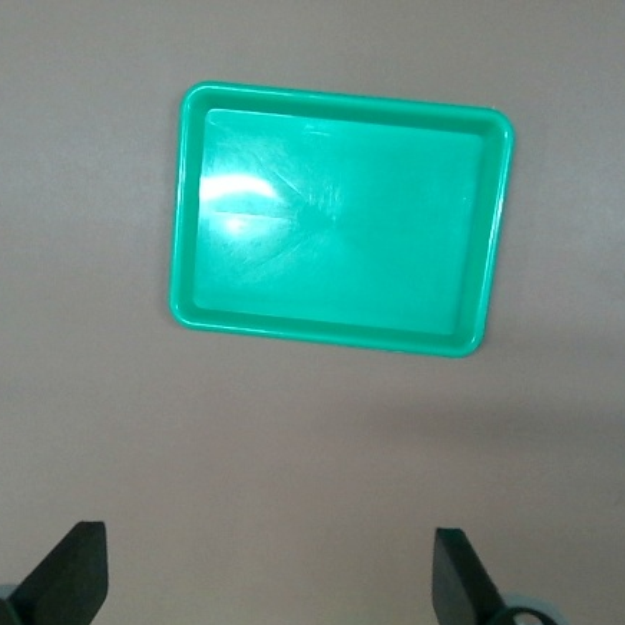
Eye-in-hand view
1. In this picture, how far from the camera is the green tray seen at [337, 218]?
Roughly 59.7 centimeters.
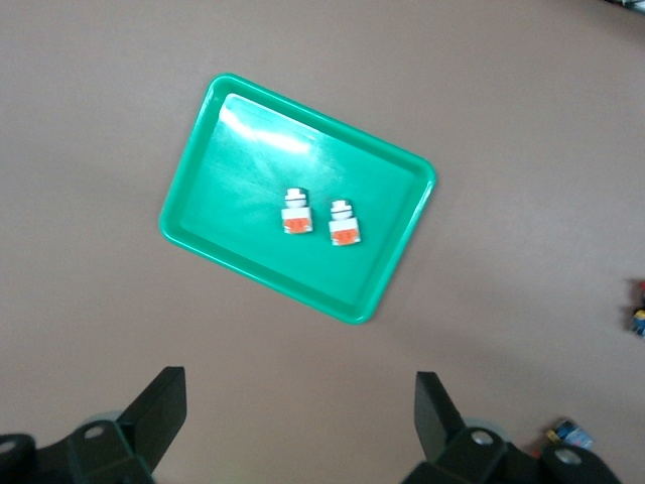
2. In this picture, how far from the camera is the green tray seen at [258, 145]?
Roughly 56.2 centimeters.
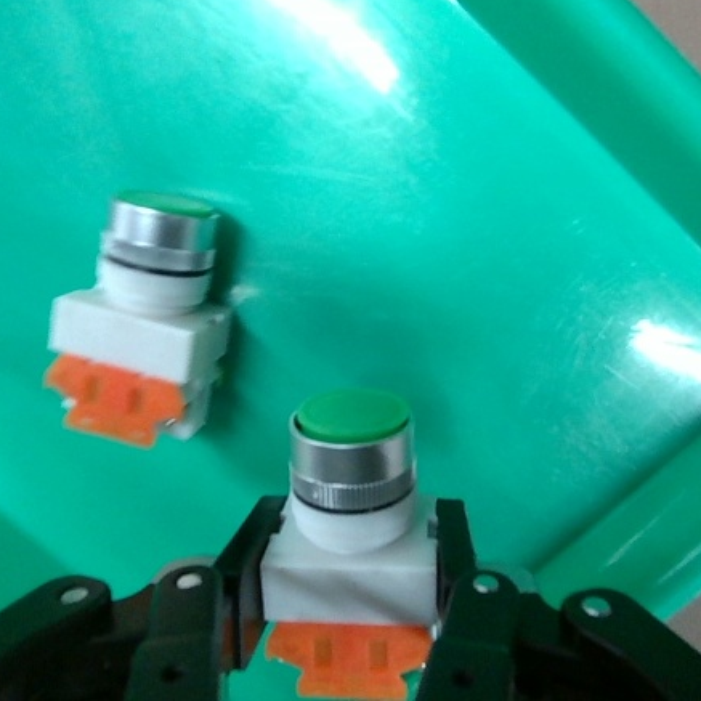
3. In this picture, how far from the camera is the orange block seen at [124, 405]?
Roughly 15.9 centimeters.
